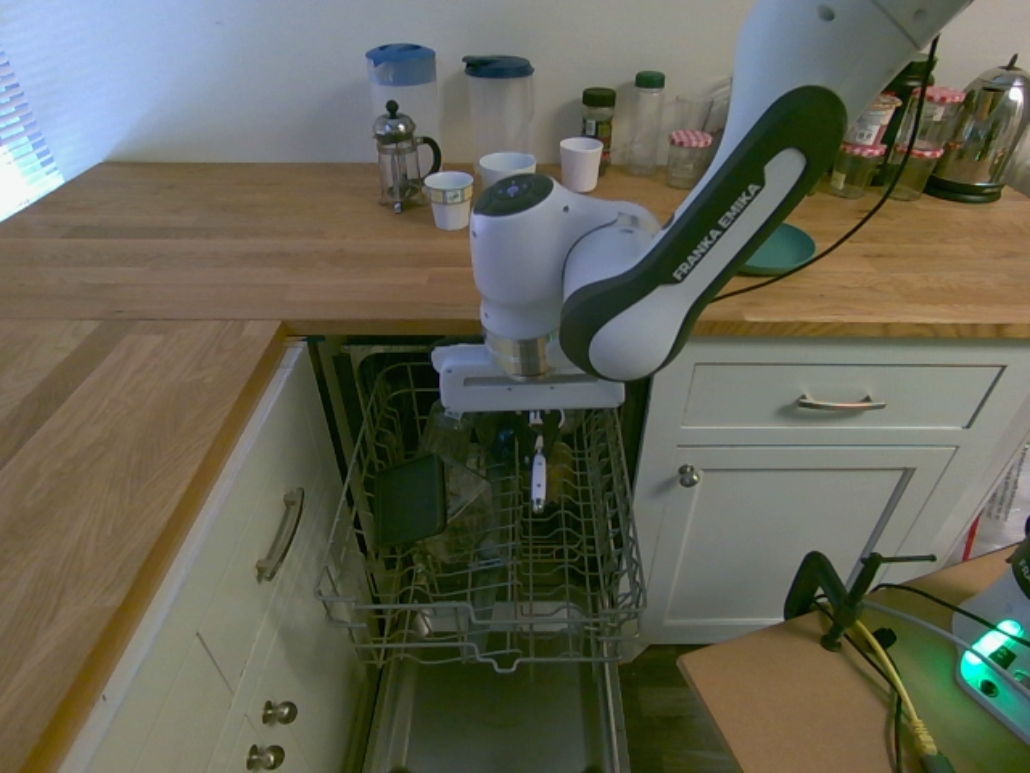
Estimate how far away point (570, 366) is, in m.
0.64
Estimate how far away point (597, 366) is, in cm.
50.8
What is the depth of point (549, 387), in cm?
67.9
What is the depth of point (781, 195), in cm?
43.3
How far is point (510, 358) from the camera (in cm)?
62.1
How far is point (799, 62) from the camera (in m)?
0.41
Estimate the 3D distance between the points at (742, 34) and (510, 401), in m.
0.40
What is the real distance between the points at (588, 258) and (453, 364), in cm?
20.4
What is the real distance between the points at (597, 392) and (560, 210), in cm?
21.6
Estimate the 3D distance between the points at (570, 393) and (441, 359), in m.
0.14
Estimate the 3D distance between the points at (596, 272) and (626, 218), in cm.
8.0
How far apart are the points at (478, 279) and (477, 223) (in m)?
0.06
